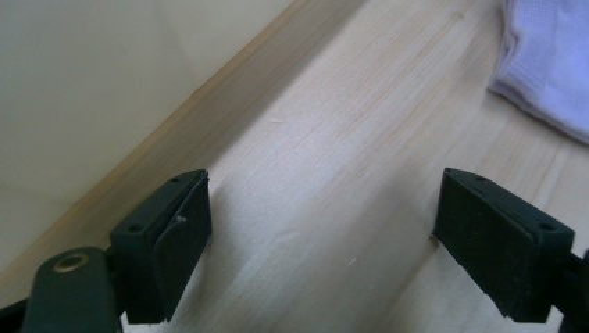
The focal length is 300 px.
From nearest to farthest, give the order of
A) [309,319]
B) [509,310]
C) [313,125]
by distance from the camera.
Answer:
[509,310] < [309,319] < [313,125]

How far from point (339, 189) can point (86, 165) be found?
0.08 meters

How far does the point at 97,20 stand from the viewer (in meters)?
0.07

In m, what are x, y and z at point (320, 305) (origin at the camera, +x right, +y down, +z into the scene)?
(0.008, 0.044, 0.095)

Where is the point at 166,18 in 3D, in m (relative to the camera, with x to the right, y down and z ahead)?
(-0.037, -0.042, 0.085)

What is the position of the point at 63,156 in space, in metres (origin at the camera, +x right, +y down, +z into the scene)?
(-0.066, -0.003, 0.086)

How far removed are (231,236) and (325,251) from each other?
32mm

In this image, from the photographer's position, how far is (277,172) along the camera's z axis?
0.362 feet

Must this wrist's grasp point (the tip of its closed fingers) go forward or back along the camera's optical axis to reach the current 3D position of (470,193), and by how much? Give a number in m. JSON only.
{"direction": "back", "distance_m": 0.038}

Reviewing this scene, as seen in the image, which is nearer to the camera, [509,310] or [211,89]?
[509,310]

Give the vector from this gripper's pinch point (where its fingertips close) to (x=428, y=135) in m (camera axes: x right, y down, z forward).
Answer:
(0.042, -0.020, 0.003)

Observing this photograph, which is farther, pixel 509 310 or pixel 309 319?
pixel 309 319

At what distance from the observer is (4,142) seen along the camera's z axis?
7.0cm

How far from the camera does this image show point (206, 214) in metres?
0.09

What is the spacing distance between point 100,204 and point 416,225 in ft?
0.36

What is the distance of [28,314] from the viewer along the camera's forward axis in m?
0.05

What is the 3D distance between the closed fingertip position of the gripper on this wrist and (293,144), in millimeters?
19

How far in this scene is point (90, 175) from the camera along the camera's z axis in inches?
3.94

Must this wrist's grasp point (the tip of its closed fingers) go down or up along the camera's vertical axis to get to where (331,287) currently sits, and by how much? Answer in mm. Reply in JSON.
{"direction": "down", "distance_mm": 32}

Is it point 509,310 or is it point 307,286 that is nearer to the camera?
point 509,310

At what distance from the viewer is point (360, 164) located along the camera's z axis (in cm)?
11.2

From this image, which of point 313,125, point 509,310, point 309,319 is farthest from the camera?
point 313,125

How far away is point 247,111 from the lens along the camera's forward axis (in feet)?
0.39

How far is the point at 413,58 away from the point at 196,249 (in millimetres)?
115

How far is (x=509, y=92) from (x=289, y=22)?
0.315 ft

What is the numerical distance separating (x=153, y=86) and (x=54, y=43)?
32mm

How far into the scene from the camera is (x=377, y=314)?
0.311ft
